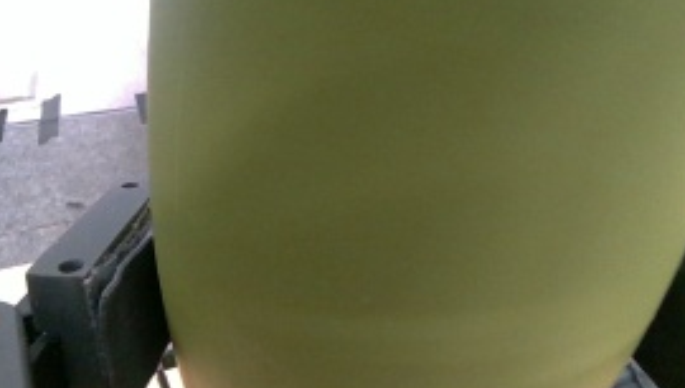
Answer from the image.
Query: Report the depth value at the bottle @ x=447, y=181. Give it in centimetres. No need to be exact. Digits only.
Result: 5
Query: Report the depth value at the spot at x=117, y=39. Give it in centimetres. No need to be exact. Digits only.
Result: 179
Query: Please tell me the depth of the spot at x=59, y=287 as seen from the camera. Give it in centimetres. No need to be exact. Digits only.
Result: 7
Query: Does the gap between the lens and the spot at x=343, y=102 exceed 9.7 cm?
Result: nope
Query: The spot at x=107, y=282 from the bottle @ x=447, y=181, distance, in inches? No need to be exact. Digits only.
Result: 2
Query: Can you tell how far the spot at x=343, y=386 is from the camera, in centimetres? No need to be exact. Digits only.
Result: 7
